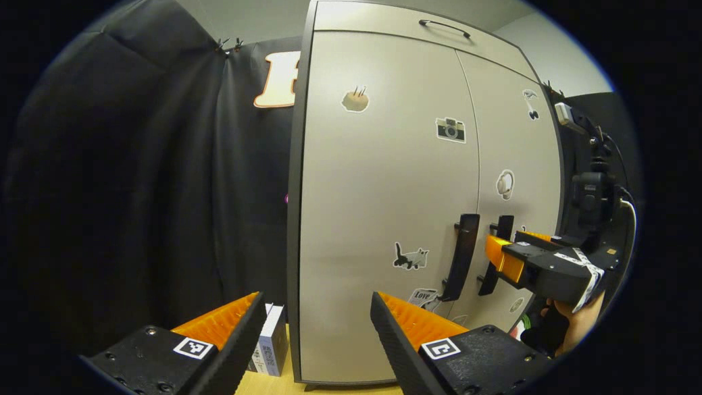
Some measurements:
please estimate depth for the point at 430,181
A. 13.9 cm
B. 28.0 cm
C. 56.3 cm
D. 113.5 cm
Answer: B
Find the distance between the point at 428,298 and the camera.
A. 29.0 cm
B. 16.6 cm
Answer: A
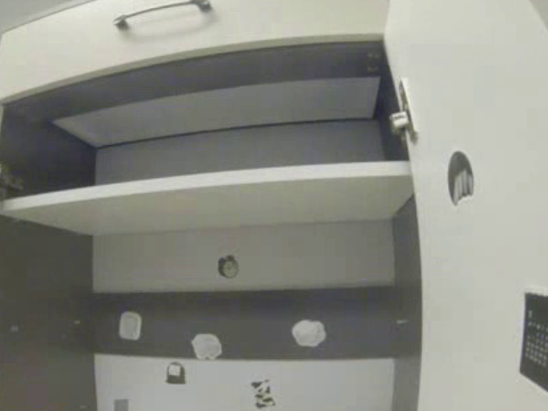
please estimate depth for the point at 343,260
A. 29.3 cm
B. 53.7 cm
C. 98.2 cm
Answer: B
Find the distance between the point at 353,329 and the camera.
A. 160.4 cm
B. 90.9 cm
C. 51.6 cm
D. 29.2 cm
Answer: C
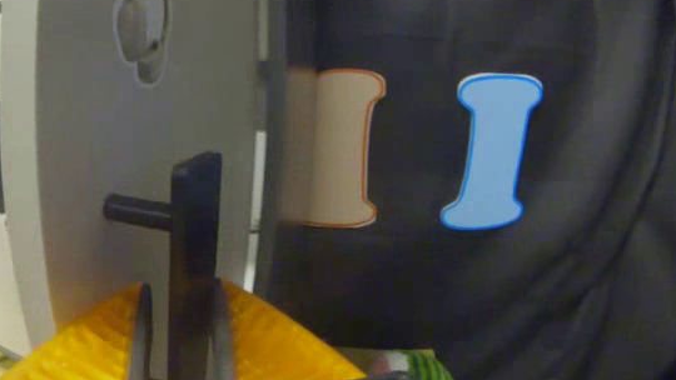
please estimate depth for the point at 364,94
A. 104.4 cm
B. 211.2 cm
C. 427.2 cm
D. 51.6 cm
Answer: D
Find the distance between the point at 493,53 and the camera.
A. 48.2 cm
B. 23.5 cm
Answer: A
